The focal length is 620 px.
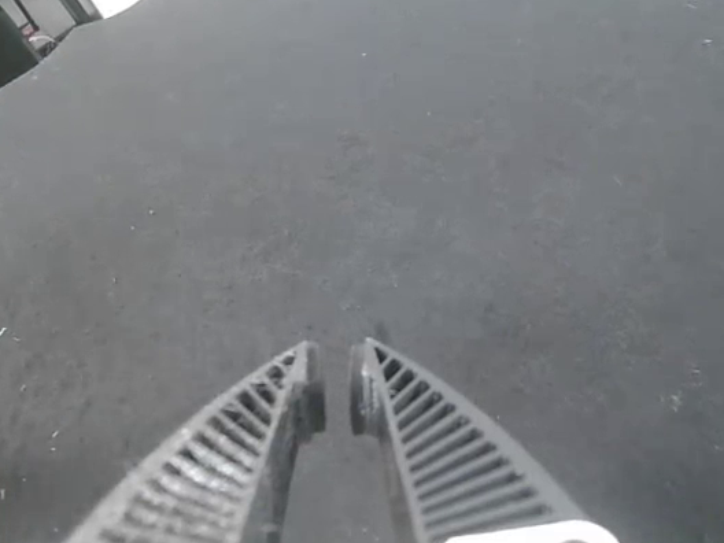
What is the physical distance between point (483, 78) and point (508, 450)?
0.197m

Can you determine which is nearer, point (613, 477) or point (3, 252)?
point (613, 477)

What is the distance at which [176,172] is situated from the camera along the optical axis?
287 mm

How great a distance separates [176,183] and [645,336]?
0.667 feet

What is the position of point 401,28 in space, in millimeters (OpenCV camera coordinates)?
(18, -114, 294)

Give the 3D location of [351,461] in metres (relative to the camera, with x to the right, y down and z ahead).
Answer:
(-0.003, 0.059, 0.192)

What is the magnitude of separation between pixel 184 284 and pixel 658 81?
19.8cm

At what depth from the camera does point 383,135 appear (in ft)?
0.855

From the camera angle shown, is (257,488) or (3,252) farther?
(3,252)

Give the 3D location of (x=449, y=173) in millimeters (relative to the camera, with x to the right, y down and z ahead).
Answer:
(34, -38, 240)

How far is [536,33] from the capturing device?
26.6 cm

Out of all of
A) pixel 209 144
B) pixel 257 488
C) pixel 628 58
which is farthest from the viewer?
pixel 209 144

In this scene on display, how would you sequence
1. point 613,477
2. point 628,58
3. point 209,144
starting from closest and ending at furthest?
point 613,477, point 628,58, point 209,144

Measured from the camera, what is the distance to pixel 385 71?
0.281m

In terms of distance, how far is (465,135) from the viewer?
0.247m

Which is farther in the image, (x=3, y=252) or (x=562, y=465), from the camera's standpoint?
(x=3, y=252)

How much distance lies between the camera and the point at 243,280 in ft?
0.793

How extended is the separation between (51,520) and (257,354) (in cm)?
8.7

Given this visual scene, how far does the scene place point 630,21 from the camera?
25.4 centimetres

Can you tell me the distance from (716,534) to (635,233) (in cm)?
9.2

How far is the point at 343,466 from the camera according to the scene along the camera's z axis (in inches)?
7.53

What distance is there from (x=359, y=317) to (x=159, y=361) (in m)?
0.078

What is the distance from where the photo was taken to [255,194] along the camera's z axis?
264 millimetres
